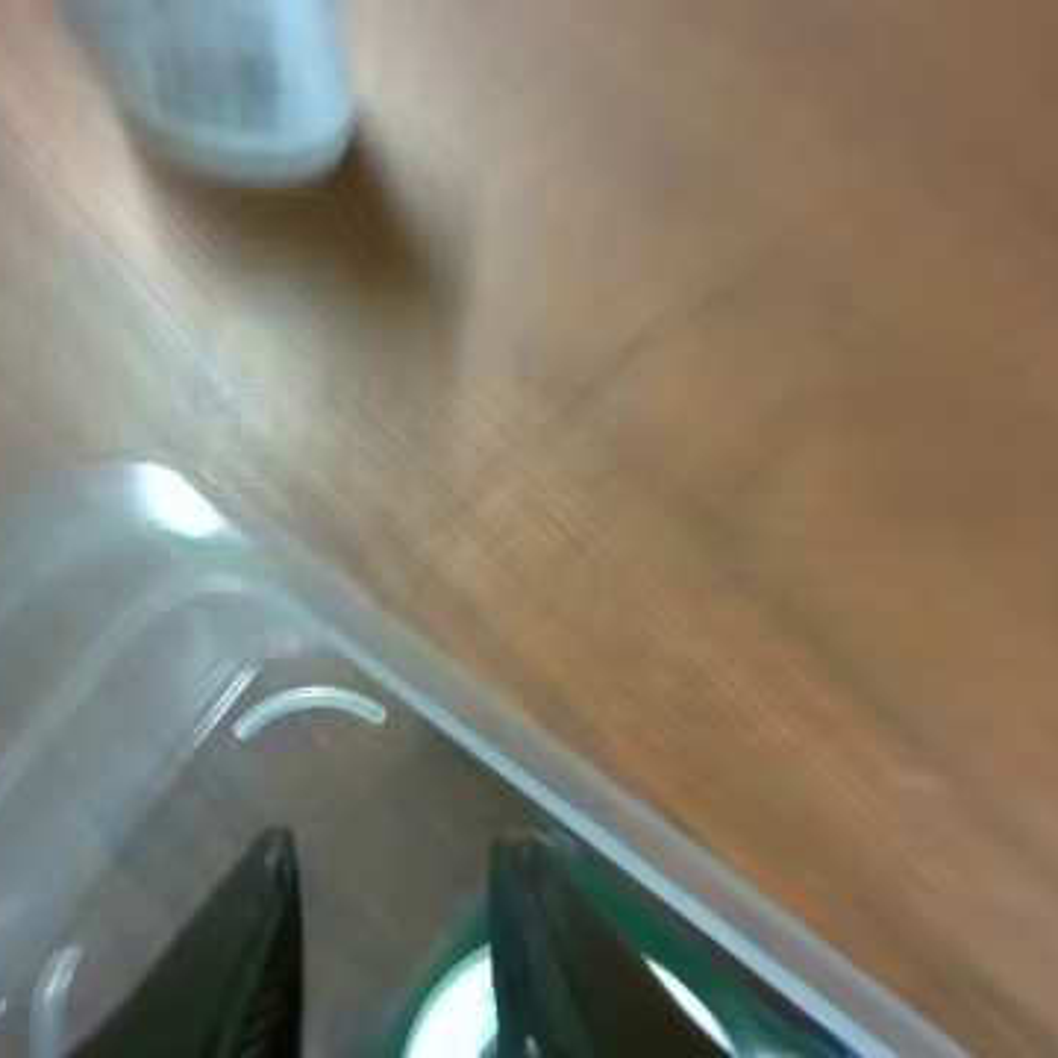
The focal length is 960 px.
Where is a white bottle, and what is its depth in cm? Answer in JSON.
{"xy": [230, 72], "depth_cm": 18.7}
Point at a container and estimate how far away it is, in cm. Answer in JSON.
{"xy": [145, 695], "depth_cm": 20.8}
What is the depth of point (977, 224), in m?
0.213
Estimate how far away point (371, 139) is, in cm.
22.9
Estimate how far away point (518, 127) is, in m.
0.226
